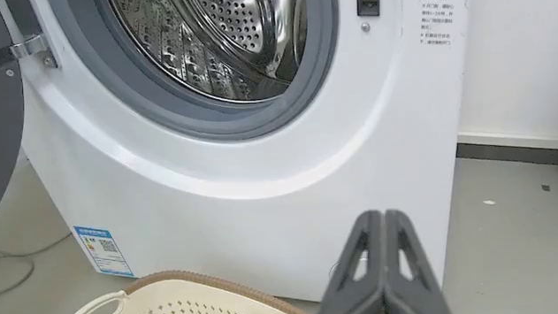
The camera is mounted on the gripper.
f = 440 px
Query: Looking at this photo, what's the depth of the white washing machine at (271, 203)? [cm]
Result: Approximately 60.1 cm.
Query: How far away does the point at (357, 83) sit from the point where this was shot? [cm]
Result: Approximately 48.0 cm.
Query: Which of the point at (43, 32) and the point at (541, 195) is the camera farther from?
Result: The point at (541, 195).
Query: closest to cam between the point at (294, 264) and the point at (324, 202)?
Result: The point at (324, 202).
Query: Report the point-to-point distance between the white washing machine at (271, 203) and the point at (541, 195). [cm]
Result: Approximately 62.4 cm.
Query: What is the depth value of the point at (273, 23)? [cm]
Result: Approximately 88.3 cm.
